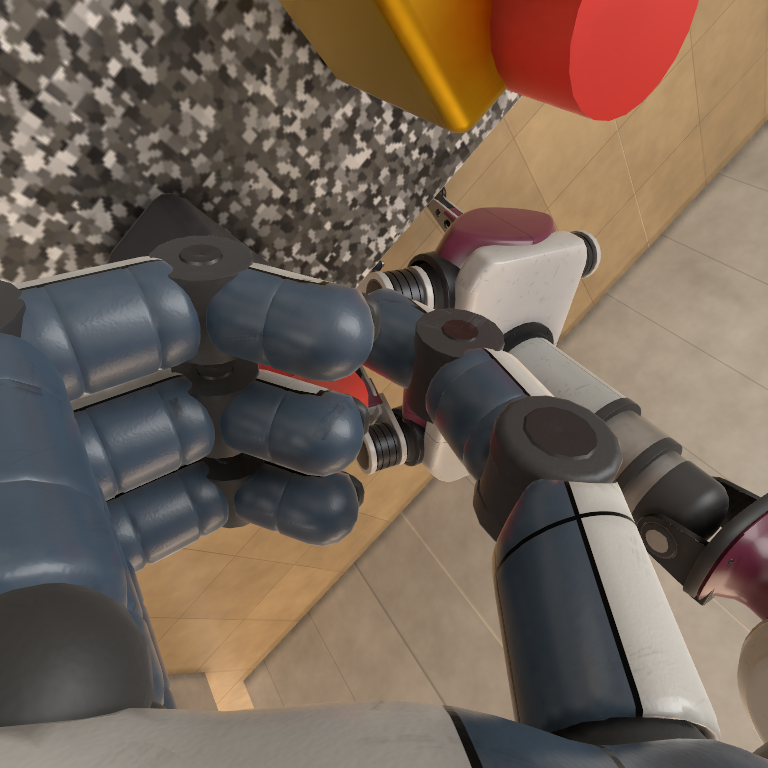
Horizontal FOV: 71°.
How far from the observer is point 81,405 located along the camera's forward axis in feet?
0.296

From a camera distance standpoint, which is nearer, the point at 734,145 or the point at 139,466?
the point at 139,466

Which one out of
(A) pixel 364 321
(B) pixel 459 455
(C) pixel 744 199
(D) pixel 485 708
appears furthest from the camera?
(C) pixel 744 199

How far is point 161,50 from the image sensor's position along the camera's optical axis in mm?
172

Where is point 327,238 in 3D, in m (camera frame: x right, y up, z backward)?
(-0.026, 0.066, -0.247)

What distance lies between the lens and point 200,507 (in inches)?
4.28

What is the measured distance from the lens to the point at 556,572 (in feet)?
0.239

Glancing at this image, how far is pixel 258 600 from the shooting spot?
6.738 feet

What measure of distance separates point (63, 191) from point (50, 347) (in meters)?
0.139

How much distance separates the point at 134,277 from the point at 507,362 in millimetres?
69

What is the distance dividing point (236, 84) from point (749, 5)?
207.7 centimetres

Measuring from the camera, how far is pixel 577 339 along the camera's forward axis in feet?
6.941

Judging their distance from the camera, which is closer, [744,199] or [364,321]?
[364,321]

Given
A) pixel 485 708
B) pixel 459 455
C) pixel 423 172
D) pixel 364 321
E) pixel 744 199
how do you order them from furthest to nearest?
pixel 744 199 → pixel 485 708 → pixel 423 172 → pixel 459 455 → pixel 364 321

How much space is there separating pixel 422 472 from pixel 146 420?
2108mm

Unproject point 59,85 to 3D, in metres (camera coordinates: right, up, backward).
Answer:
(-0.098, 0.090, -0.164)

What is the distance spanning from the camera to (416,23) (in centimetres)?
13.0

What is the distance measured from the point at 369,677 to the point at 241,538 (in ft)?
2.627

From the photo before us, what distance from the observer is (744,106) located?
1.892m

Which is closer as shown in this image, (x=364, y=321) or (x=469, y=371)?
(x=364, y=321)

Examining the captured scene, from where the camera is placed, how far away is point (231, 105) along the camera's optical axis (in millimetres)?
193

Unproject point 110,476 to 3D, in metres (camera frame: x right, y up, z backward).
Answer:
(-0.045, -0.015, -0.089)

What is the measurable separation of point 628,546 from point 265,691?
2.618 meters
